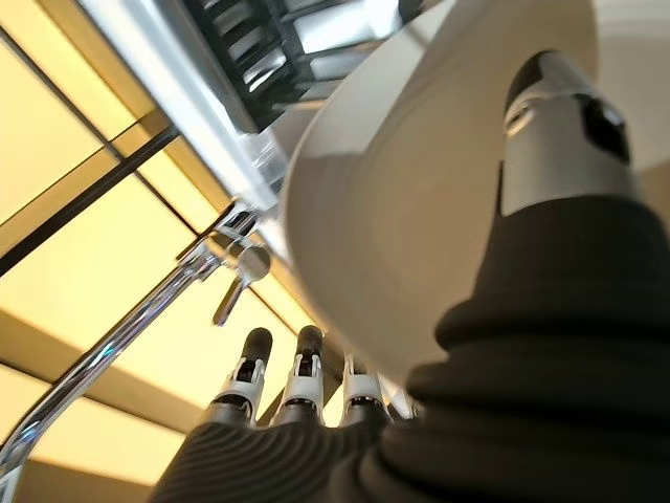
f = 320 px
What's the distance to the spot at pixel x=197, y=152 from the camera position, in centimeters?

39.3

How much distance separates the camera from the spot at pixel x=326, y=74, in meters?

0.304

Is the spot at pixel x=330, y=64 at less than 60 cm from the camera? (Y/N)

Y

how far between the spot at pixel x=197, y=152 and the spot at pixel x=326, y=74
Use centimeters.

18.9

